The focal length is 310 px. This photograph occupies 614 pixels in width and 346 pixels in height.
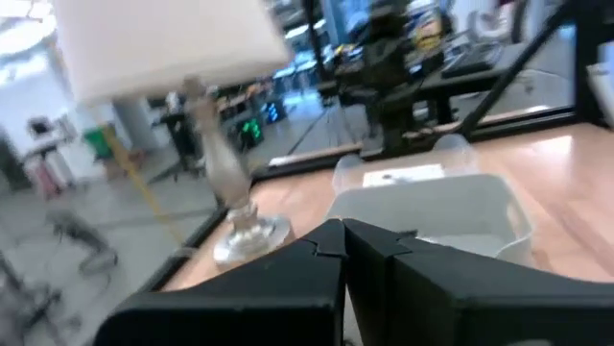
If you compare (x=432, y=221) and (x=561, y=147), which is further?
(x=561, y=147)

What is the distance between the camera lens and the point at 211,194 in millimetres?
3072

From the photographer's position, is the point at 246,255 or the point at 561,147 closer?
the point at 246,255

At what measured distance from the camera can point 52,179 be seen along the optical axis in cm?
392.9

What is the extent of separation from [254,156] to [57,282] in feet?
6.550

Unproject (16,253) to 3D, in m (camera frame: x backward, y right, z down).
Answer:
(-2.919, -2.777, 0.731)

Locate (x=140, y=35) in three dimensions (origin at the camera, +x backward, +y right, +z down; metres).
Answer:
(-0.285, -0.157, -0.130)

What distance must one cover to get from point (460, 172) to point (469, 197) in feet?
0.245

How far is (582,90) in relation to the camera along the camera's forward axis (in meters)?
0.561

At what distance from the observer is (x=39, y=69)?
3.736m

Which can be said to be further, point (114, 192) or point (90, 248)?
point (114, 192)

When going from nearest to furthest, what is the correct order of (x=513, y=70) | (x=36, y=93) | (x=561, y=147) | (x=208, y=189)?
(x=561, y=147) → (x=513, y=70) → (x=208, y=189) → (x=36, y=93)

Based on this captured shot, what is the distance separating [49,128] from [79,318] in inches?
127.83

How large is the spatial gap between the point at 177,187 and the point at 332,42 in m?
3.036

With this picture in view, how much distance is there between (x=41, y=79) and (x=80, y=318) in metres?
3.509

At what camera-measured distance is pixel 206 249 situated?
53.4 cm

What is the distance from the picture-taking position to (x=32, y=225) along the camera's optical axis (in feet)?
11.830

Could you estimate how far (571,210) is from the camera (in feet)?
1.217

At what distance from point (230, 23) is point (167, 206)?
3.116m

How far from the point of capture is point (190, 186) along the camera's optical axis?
353.0cm

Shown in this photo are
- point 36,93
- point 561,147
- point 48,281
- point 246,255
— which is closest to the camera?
point 246,255

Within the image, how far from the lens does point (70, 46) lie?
291 mm

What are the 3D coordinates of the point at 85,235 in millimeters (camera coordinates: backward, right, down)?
(-2317, -1686, 451)
